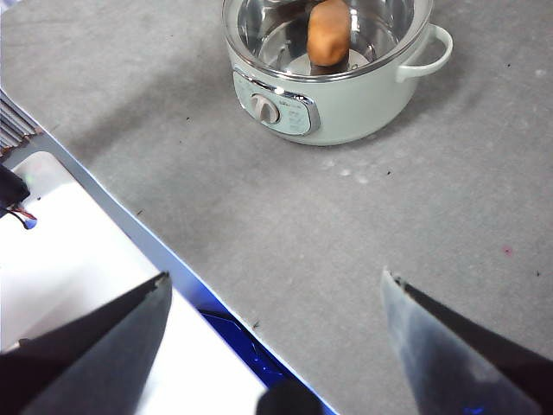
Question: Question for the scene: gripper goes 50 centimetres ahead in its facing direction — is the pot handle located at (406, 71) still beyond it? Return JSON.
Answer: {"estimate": false}

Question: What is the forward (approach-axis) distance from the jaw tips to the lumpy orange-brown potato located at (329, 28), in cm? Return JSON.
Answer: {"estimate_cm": 40.1}

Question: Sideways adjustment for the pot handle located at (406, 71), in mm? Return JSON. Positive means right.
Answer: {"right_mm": 130}

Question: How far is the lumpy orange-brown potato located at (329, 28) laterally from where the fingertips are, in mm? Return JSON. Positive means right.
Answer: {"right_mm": 57}

